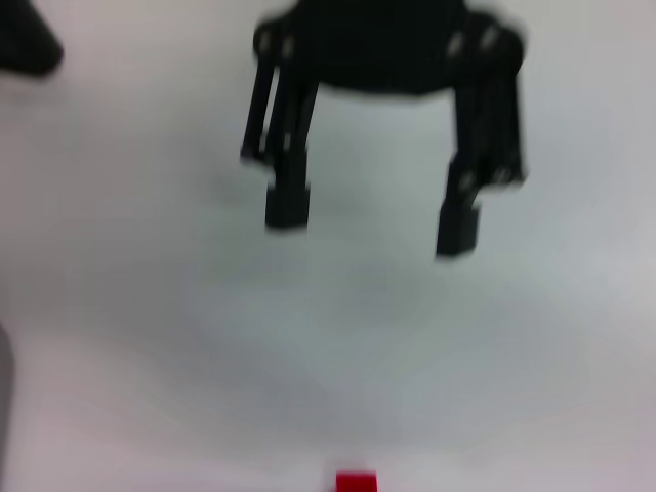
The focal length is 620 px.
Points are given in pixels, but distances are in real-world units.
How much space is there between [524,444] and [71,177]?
261 mm

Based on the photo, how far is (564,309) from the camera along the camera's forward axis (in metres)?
0.303

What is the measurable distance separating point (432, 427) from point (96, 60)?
292mm

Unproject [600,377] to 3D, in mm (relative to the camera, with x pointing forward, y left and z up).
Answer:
(285, -126, -58)

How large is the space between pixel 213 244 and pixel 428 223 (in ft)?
0.370

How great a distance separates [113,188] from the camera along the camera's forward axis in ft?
1.096

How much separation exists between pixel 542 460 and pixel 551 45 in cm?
27.5

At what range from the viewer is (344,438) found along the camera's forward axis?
0.266 metres

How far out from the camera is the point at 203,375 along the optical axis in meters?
0.278

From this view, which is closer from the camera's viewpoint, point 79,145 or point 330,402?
point 330,402

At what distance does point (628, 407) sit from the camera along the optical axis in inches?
10.94

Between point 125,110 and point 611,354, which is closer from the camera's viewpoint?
point 611,354

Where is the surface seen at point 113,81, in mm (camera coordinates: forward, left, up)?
(378, 125, 102)

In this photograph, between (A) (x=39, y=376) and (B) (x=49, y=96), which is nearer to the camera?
(A) (x=39, y=376)

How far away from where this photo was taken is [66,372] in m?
0.277

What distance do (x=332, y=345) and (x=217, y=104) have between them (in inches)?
6.64

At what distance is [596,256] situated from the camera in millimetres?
321

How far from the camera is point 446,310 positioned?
0.986 ft

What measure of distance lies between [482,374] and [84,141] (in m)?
0.245

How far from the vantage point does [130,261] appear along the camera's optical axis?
31.0 centimetres

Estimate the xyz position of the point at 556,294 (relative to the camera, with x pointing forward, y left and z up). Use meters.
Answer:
(0.307, -0.115, -0.022)
